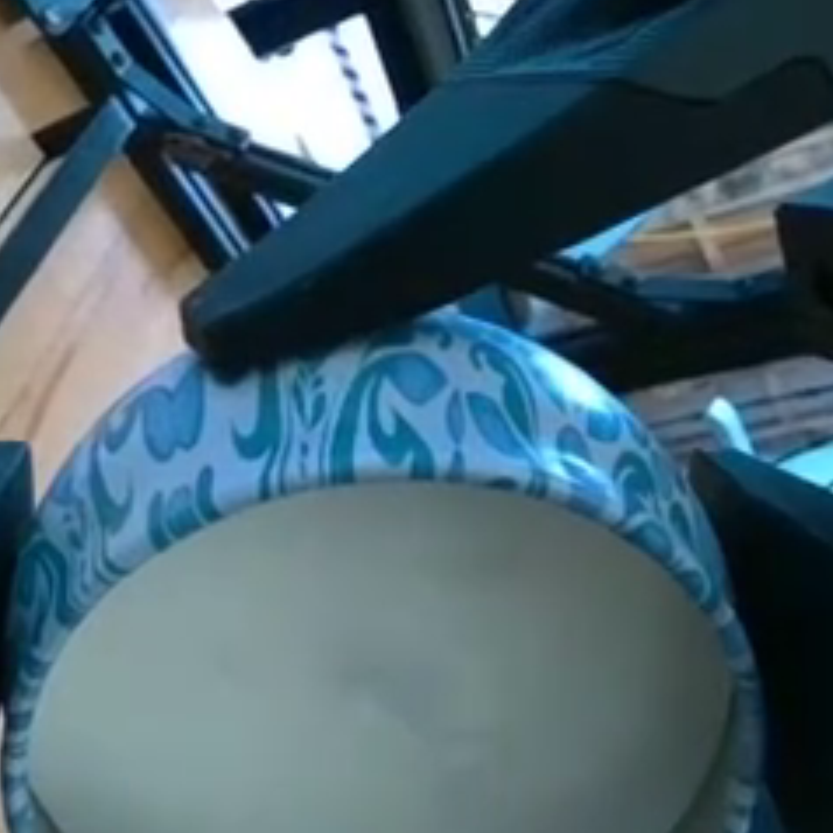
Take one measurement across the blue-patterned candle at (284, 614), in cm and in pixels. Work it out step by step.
True span ≈ 5.5 cm
Endpoints: (12, 614), (736, 614)
Span in pixels = 736 - 12 = 724 px
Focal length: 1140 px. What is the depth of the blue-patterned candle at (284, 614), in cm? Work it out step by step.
Distance from the camera = focal length * true span / span in pixels = 1140 * 5.5 / 724 = 8.7 cm
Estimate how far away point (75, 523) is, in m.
0.090
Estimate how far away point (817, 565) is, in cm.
8.4
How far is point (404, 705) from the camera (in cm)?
9.5
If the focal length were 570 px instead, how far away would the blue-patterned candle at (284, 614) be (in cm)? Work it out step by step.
Distance from the camera = focal length * true span / span in pixels = 570 * 5.5 / 724 = 4.3 cm
